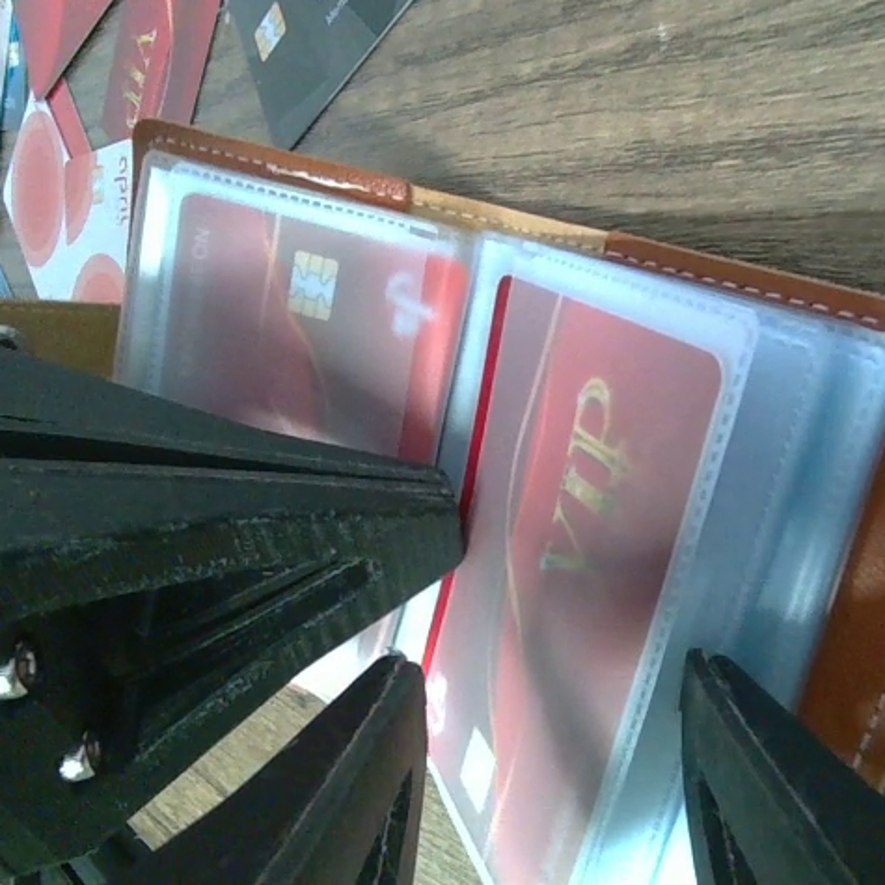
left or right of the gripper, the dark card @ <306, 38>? Left, I think.
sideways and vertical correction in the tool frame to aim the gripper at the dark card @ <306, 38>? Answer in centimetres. Shift 5.4 centimetres left and 8.4 centimetres up.
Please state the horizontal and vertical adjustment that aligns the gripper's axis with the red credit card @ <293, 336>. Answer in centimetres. You'd move 4.7 centimetres left and 3.2 centimetres up.
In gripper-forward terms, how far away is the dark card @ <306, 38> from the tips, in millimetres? 106 millimetres from the fingertips.
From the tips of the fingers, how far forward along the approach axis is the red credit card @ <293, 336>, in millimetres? Around 55 millimetres to go.
